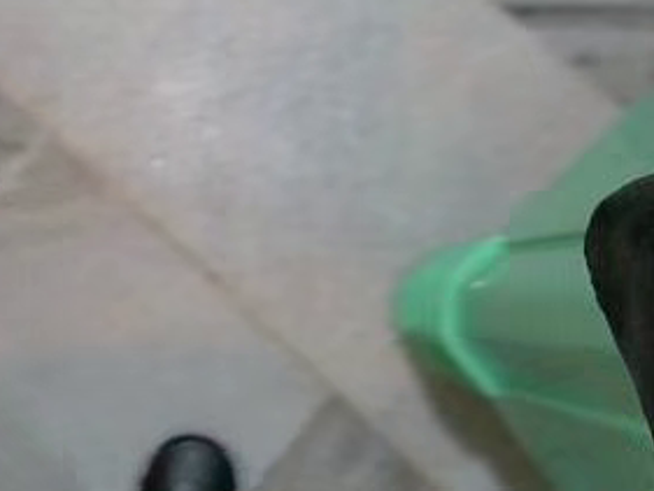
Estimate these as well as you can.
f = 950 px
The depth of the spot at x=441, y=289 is 55.6 cm.
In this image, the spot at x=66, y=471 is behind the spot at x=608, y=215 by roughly 55.4 cm.
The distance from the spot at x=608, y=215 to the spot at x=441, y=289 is 45.2 cm.
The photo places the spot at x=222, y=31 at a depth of 69.2 cm.
